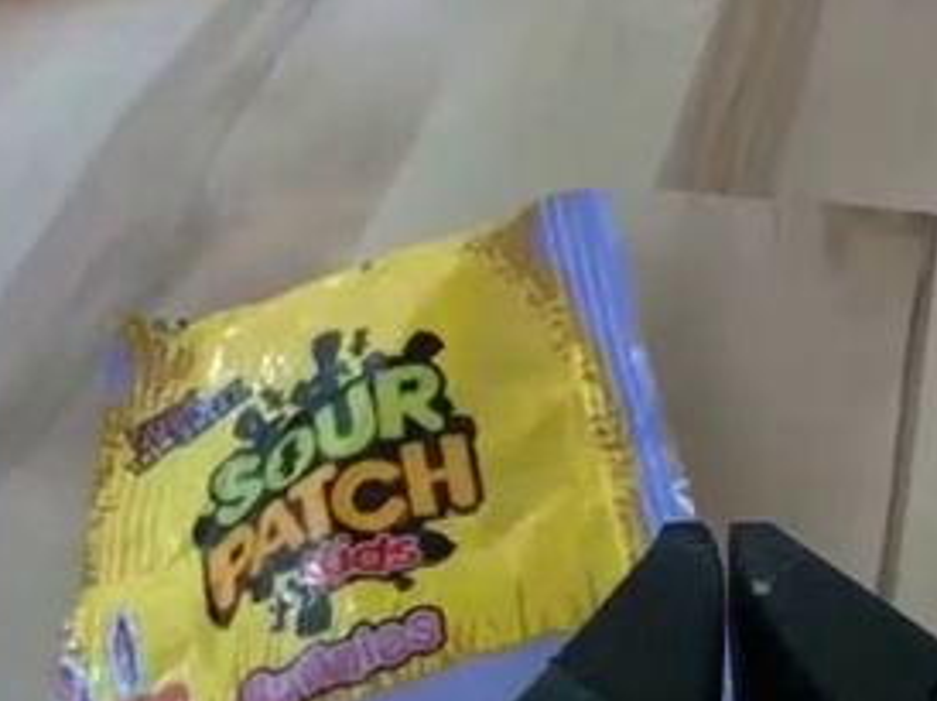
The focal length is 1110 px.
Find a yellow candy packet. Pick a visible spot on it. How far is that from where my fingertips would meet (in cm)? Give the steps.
Where the fingertips would meet: at (725, 569), depth ≈ 11.0 cm
Yellow candy packet: at (388, 470), depth ≈ 13.2 cm
Forward = object depth − fingertip depth = 13.2 − 11.0 = 2.2 cm
Right of the fingertips ≈ -3.8 cm
Down from the fingertips ≈ -0.8 cm
Total distance = √(forward² + right² + down²) = √(2.2² + (-3.8)² + (-0.8)²) = 4.5 cm
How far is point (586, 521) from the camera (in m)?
0.128
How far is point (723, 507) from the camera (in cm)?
13.6
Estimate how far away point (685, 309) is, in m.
0.157
